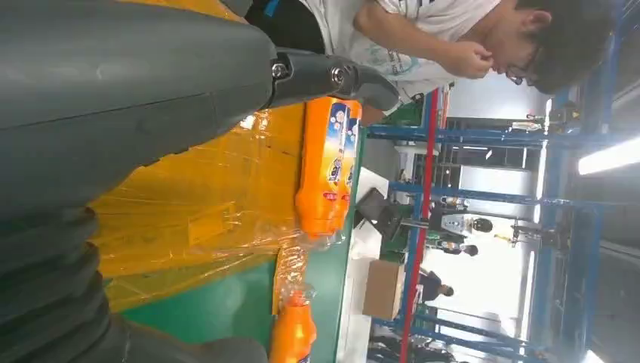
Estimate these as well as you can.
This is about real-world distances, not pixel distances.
- For the log: distance between the point at [441, 230] and the point at [110, 283]?
- 367.7 cm or so.
- Would you say the point at [115, 296] sits under 60 cm away from the camera? Reply YES or NO.
- YES.
- When you look at this photo, can you tell me which of the two, the point at [110, 283] or the point at [441, 230], is positioned farther away from the camera that took it?
- The point at [441, 230] sits farther back.
